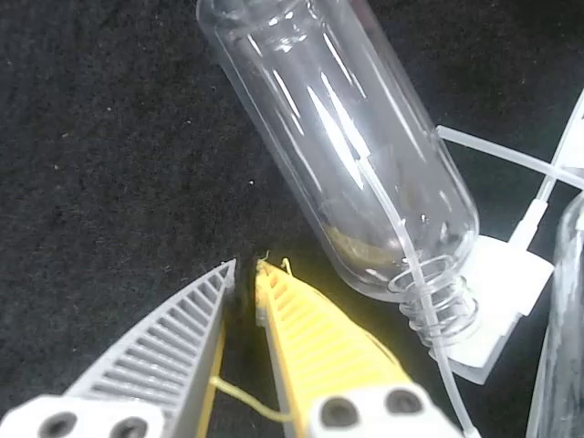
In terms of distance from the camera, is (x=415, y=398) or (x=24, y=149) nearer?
(x=415, y=398)

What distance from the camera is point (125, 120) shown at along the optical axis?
146 mm

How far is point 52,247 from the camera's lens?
0.470 ft

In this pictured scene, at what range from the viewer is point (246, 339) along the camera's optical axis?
0.14 meters

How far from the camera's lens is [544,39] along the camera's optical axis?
14.7cm

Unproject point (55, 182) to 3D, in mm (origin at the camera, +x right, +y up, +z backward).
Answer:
(-78, 11, -144)

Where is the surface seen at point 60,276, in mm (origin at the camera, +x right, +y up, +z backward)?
(-76, -21, -143)

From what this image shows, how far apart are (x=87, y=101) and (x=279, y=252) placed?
0.277ft

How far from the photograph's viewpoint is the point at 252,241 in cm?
14.6

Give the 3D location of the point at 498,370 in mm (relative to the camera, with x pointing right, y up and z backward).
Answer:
(73, -53, -141)

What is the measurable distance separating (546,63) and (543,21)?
16mm

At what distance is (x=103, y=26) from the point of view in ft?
0.47

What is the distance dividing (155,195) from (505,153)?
122 millimetres

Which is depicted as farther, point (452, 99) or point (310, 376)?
point (452, 99)

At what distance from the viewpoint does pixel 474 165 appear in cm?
14.1

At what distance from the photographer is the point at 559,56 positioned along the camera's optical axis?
147mm

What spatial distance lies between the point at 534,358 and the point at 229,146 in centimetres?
12.8

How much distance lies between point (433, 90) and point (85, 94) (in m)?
0.12

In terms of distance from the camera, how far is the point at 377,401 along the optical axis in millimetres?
74

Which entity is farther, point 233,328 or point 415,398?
point 233,328

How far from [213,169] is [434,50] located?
0.285 feet
